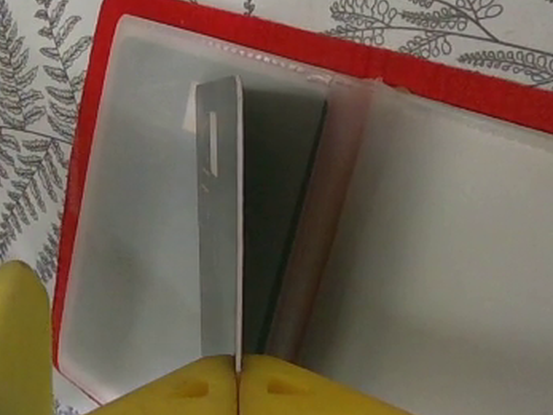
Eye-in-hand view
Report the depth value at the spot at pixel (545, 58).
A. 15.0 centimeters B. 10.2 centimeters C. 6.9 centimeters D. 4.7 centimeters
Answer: B.
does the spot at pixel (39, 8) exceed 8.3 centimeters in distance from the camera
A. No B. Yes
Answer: B.
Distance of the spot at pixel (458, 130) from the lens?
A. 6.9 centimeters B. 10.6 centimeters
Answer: B.
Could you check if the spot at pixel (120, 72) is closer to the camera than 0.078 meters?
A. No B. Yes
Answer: A.
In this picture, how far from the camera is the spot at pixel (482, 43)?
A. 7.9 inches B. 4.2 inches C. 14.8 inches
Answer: B.
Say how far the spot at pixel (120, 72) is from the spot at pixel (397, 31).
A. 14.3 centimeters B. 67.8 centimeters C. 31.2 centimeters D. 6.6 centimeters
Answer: D.
